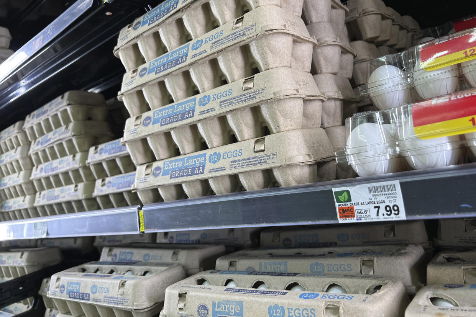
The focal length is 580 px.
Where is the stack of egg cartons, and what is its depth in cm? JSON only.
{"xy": [66, 151], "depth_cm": 114.2}
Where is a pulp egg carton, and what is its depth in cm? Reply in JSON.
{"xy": [338, 264], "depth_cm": 70.3}
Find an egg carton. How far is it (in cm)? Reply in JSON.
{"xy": [231, 104], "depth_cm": 73.9}
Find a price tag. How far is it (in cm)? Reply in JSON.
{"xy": [369, 202], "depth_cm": 58.4}
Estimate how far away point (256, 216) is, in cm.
67.1
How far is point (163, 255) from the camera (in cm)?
92.2
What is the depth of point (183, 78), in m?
0.824
